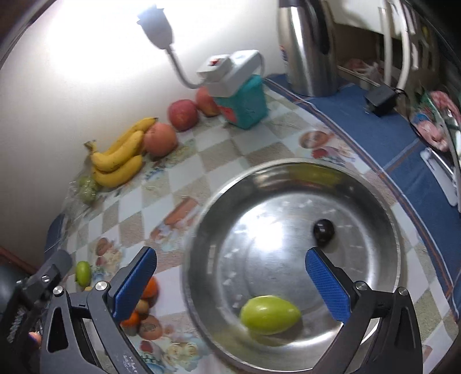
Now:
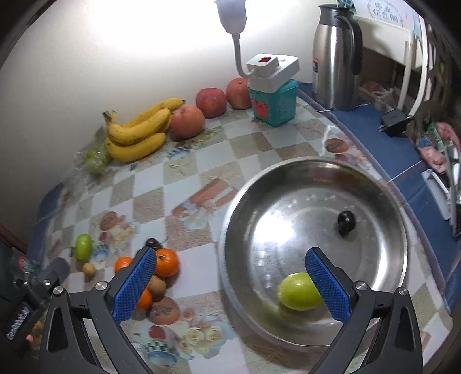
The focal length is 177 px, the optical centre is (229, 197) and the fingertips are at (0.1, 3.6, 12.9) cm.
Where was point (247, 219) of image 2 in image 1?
[213, 238]
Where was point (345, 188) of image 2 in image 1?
[323, 189]
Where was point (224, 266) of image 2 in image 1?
[188, 290]
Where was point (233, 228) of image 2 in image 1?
[198, 249]
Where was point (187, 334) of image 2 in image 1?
[169, 348]
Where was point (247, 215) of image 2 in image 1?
[212, 233]
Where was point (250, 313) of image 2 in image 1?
[213, 335]
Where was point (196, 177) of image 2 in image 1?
[169, 197]
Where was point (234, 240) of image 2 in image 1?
[200, 261]
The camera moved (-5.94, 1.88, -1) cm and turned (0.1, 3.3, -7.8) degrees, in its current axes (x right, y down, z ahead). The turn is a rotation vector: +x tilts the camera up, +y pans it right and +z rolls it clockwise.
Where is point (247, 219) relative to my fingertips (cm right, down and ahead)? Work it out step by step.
Same point in image 1: (213, 238)
Lens distortion: small
Corrected for the turn = (213, 238) rotated by (-0.1, -3.3, 7.8) degrees = (197, 235)
Disparity in x = 197 - 247 = -50 px
Pixels from centre = 197 - 229 = -32 px
Depth = (focal length × move right - pixels from centre × move ahead) / disparity = (177 × (-5.94) - (-32) × (-1)) / (-50) = (-1051.38 - 32) / (-50) = -1083.38 / (-50) = 21.7 cm
Right of the camera = (x - centre x) × depth / focal length = (247 - 229) × 21.7 / 177 = 2.2 cm
Down from the camera = (y - centre y) × depth / focal length = (219 - 197) × 21.7 / 177 = 2.7 cm
Offset = (right, down, depth) - fingertips = (2.2, 2.7, 21.7) - (0.1, 3.6, 12.9) = (2.1, -0.9, 8.8) cm
Between the fingers? no
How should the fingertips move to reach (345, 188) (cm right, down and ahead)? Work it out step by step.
Same point in image 1: (323, 189)
Lens distortion: too large to triangulate
Estimated depth ≈ 20.7 cm
Right of the camera ≈ 16.1 cm
Down from the camera ≈ -1.4 cm
Offset = (right, down, depth) - fingertips = (16.1, -1.4, 20.7) - (0.1, 3.6, 12.9) = (16.0, -5.0, 7.8) cm
Between the fingers? no
